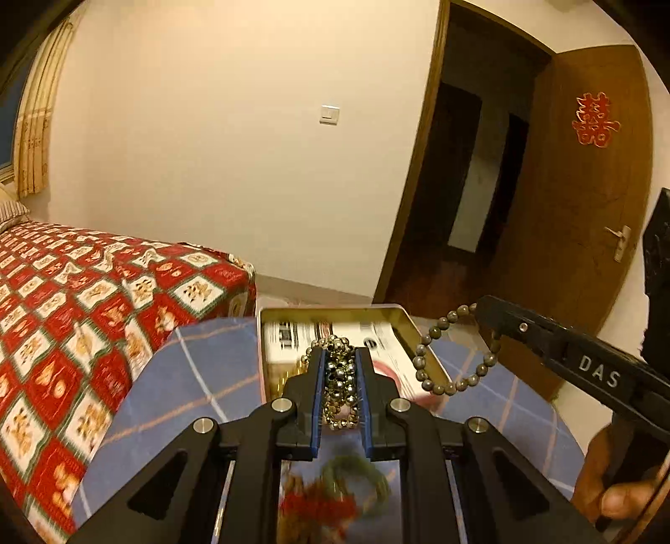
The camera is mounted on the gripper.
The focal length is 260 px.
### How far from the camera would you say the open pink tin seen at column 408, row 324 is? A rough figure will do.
34 cm.

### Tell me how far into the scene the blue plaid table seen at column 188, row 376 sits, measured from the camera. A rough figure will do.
23 cm.

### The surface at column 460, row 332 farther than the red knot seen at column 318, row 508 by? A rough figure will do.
140 cm.

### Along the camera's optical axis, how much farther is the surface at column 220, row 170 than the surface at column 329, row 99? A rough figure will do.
17 cm.

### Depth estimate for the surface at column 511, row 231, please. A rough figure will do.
138 cm.

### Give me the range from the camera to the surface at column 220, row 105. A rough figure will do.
101 cm.

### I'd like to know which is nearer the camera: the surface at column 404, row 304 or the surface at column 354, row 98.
The surface at column 354, row 98.

